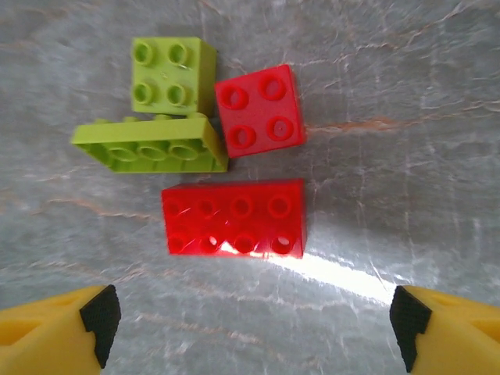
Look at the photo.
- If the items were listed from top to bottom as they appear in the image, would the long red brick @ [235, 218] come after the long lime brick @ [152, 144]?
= yes
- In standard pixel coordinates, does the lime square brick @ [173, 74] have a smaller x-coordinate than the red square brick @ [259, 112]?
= yes
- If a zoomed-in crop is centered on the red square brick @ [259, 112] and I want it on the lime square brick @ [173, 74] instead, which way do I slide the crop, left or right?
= left
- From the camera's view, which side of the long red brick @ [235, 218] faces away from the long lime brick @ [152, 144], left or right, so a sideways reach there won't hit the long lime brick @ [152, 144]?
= right
